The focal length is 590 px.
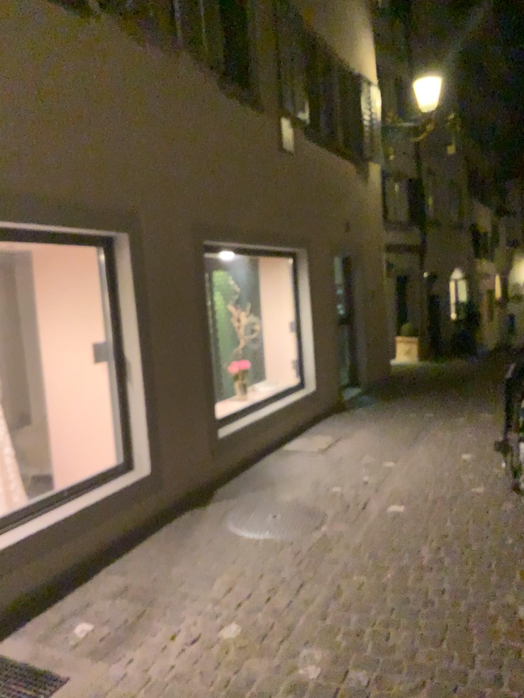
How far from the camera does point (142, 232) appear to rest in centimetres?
423

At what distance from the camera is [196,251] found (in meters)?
4.91

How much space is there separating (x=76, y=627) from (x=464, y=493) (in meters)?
2.69

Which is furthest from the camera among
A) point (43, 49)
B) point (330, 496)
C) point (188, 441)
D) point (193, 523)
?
point (188, 441)

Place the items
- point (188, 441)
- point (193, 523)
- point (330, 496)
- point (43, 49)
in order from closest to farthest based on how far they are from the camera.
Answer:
point (43, 49) → point (193, 523) → point (330, 496) → point (188, 441)

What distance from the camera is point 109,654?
265 cm

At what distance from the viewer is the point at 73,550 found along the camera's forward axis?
11.4 feet

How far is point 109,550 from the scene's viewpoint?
12.1 ft

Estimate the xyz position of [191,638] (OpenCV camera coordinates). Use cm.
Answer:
(-32, 137, 271)

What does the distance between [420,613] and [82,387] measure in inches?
108

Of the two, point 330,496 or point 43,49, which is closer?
point 43,49

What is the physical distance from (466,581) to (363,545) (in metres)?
0.68

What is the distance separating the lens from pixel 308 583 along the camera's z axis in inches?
123

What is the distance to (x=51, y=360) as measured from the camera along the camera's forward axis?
4328 mm

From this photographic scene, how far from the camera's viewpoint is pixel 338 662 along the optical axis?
8.01 feet

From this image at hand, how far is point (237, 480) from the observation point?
4898 mm

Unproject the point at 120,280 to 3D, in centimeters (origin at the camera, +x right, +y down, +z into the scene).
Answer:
(-99, -43, 412)

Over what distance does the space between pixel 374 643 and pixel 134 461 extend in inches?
86.3

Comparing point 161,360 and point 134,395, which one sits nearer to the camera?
point 134,395

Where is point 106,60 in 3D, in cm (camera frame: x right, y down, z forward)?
(-103, -188, 392)

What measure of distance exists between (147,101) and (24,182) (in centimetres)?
148

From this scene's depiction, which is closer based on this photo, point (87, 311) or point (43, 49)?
point (43, 49)

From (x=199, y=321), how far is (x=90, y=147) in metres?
1.66
